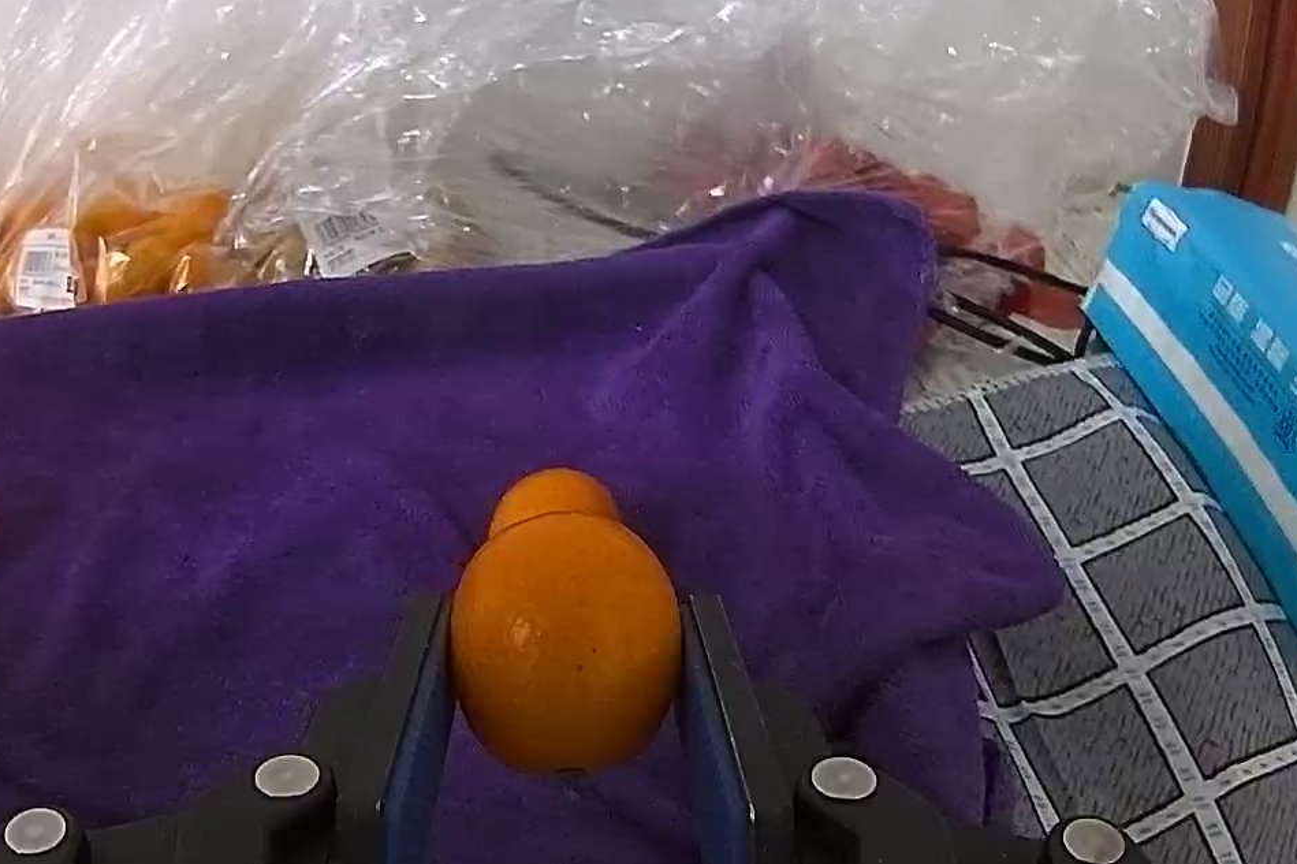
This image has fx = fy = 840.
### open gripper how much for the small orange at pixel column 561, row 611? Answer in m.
That'd be about 0.029 metres.

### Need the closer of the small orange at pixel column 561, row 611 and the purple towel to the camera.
It's the small orange.

